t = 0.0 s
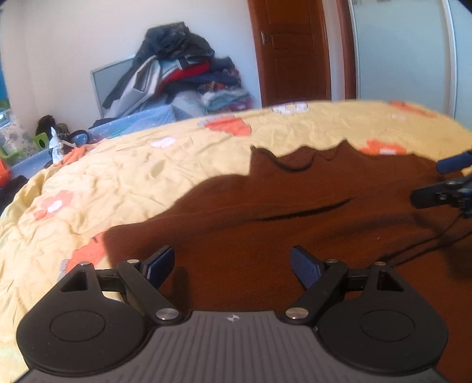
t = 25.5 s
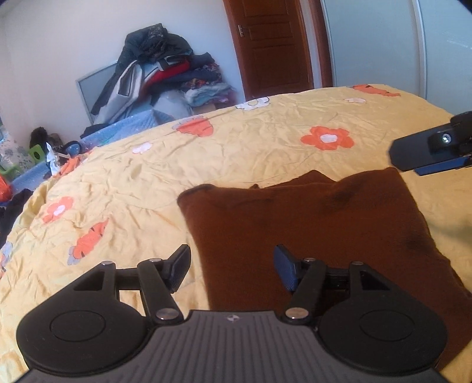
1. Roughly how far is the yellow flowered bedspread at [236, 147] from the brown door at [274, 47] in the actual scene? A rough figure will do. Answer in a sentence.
The distance of the yellow flowered bedspread at [236, 147] from the brown door at [274, 47] is about 87in.
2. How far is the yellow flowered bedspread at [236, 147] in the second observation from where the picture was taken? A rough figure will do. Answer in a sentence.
The yellow flowered bedspread at [236, 147] in the second observation appears at a camera distance of 15in.
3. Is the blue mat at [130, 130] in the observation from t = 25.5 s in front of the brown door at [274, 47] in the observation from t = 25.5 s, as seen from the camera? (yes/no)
yes
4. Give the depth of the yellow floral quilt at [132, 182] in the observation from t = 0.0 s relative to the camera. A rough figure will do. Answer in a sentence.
The scene depth at the yellow floral quilt at [132, 182] in the observation from t = 0.0 s is 12in.
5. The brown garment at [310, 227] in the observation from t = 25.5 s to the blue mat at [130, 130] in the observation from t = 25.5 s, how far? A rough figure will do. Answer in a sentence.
The real-world distance between the brown garment at [310, 227] in the observation from t = 25.5 s and the blue mat at [130, 130] in the observation from t = 25.5 s is approximately 31in.
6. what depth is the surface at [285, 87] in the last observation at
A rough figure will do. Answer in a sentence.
The surface at [285, 87] in the last observation sits 87in from the camera.
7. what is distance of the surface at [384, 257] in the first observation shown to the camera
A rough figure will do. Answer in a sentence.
Measured from the camera, the surface at [384, 257] in the first observation shown is 5in away.
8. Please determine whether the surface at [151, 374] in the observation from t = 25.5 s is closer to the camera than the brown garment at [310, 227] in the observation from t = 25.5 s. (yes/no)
yes
